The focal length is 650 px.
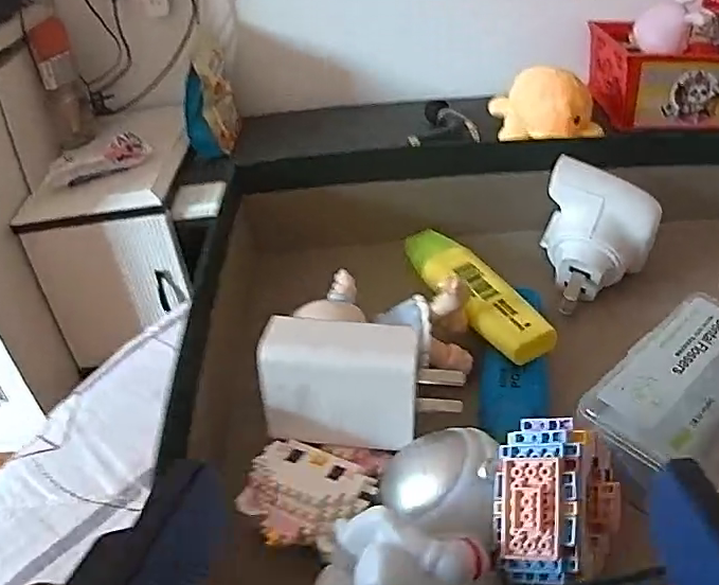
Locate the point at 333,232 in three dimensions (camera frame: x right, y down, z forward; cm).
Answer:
(-1.4, -3.1, 33.8)

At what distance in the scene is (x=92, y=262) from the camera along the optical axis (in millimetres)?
1068

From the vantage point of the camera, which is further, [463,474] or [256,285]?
[256,285]

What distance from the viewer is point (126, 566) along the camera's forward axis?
7.9 cm

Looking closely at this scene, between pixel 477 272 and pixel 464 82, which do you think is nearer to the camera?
pixel 477 272

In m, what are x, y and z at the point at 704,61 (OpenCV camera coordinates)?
(0.630, -0.432, 1.033)

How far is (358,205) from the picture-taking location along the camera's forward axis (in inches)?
13.02

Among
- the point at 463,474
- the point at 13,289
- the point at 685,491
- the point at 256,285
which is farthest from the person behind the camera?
the point at 13,289

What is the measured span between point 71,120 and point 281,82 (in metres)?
0.433

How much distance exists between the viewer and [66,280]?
1.095 meters

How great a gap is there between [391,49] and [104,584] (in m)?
1.282

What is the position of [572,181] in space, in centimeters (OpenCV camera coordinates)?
(9.7, -5.1, 28.4)

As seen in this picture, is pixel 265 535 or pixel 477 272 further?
pixel 477 272

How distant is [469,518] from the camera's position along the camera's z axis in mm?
168

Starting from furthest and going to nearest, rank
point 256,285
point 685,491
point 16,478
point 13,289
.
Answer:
point 13,289, point 256,285, point 16,478, point 685,491

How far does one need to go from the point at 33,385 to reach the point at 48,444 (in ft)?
3.047

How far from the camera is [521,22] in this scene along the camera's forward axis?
3.956ft

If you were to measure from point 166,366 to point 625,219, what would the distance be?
21.9 cm

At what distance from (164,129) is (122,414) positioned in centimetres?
99.8

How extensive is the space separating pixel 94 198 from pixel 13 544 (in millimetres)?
905

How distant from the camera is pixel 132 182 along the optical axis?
1.035 meters

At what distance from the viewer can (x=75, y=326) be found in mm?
1170

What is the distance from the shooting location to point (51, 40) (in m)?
1.083
